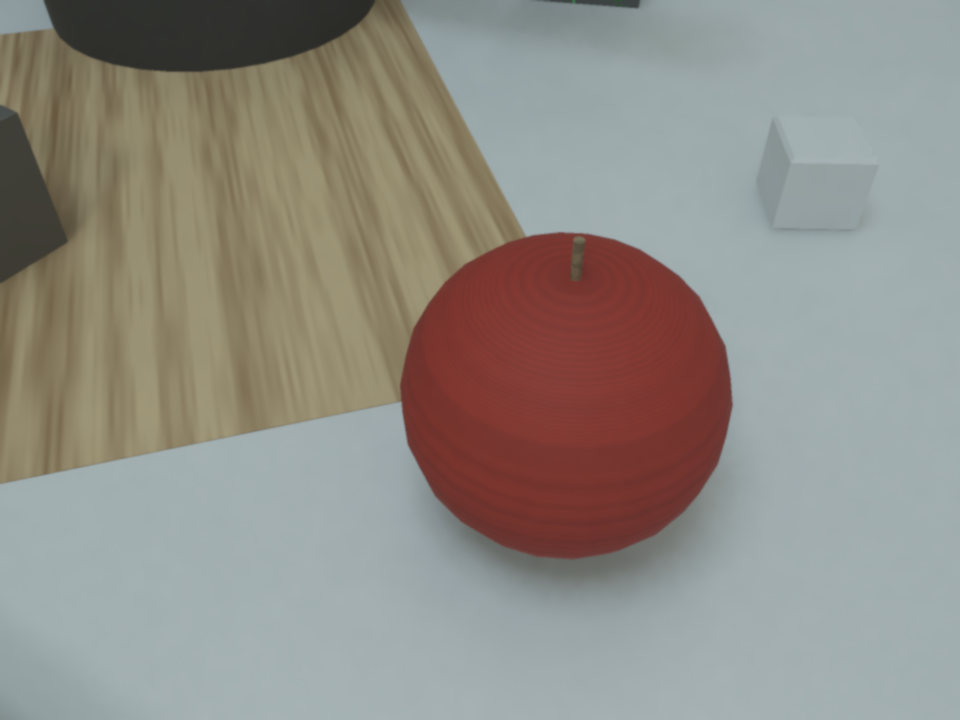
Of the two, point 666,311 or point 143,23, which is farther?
point 143,23

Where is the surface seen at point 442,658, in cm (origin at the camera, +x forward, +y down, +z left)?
(21.4, 7.0, 0.9)

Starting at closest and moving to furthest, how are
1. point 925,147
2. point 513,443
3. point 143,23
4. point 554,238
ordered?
point 513,443, point 554,238, point 925,147, point 143,23

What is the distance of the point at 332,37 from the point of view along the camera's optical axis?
438mm

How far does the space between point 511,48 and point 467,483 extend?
0.296 metres

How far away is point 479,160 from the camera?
14.37 inches

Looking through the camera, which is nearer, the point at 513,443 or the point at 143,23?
the point at 513,443

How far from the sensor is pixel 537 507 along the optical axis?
193mm

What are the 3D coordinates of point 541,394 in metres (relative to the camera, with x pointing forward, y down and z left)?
(0.186, 0.007, -0.013)

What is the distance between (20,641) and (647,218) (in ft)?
0.796

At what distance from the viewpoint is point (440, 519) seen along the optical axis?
24.2cm

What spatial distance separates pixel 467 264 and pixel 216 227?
148 millimetres

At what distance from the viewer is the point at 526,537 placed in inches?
7.93

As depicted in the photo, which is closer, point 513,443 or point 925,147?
point 513,443

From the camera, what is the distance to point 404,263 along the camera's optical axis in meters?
0.318

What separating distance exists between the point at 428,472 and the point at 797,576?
0.325ft

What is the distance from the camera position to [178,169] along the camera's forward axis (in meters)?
0.359

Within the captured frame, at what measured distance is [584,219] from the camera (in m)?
0.338

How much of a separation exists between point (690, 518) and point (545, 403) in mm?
79

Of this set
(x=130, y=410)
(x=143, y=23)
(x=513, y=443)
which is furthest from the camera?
(x=143, y=23)

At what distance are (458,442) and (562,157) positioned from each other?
20.4 centimetres

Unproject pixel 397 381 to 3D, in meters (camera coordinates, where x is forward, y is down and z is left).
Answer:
(0.278, 0.007, 0.025)

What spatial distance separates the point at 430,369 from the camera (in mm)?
201
